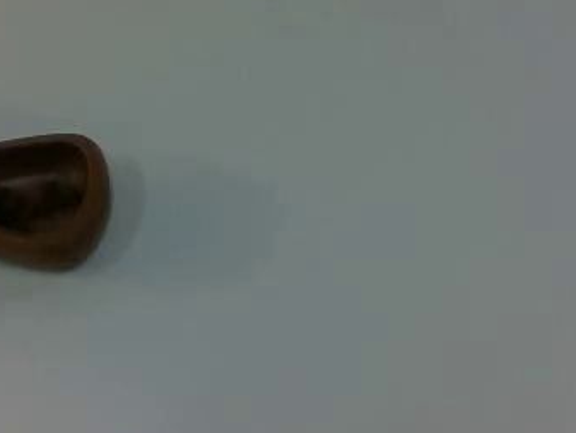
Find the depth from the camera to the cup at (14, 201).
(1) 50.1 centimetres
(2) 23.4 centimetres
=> (1)
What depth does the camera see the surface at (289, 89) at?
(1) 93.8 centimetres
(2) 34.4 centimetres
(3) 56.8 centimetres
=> (3)
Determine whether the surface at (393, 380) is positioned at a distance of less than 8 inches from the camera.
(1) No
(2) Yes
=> (1)
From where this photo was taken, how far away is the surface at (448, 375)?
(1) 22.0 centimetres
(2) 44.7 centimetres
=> (2)
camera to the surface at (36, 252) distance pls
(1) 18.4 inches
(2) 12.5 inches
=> (1)
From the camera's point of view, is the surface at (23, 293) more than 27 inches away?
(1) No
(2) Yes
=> (1)
